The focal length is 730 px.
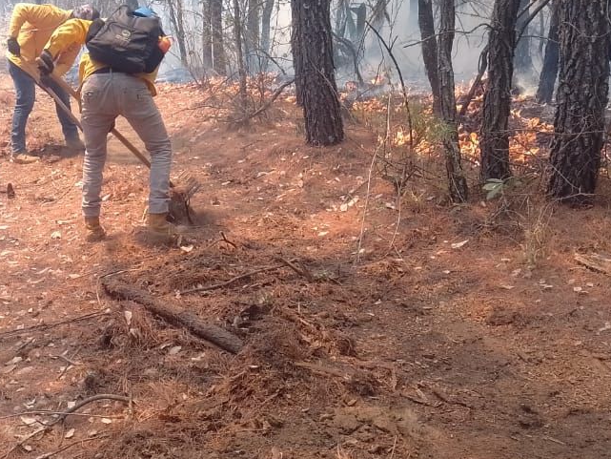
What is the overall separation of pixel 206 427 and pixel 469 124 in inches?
199

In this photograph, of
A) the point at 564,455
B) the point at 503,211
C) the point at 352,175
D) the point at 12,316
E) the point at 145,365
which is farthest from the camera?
the point at 352,175

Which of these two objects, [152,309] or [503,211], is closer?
[152,309]

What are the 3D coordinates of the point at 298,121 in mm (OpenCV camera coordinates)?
(-93, -1251, 8496)

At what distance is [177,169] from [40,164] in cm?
165

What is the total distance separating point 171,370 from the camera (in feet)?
12.2

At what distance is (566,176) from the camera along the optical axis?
18.0ft

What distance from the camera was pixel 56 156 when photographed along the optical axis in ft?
26.8

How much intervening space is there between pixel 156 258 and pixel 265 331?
62.7 inches

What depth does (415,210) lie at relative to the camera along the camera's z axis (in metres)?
5.80

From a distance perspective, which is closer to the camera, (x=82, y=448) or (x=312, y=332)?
(x=82, y=448)

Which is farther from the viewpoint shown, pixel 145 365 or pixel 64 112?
pixel 64 112

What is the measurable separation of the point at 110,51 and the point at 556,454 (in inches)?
151

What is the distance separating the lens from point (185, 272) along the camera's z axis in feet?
15.7

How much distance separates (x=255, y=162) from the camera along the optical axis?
750cm

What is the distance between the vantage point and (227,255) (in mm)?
5066

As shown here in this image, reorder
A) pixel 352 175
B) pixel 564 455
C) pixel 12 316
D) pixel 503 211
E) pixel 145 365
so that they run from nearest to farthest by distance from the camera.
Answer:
pixel 564 455 < pixel 145 365 < pixel 12 316 < pixel 503 211 < pixel 352 175

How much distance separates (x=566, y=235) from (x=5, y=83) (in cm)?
1324

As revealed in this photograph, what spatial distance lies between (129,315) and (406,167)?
2.74m

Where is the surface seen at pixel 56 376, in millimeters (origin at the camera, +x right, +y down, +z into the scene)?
(-1323, 782, 3790)

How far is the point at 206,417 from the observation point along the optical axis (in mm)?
3298

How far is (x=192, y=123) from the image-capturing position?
966 cm

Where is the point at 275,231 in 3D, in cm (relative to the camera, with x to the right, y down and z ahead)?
(-24, 1, 578)
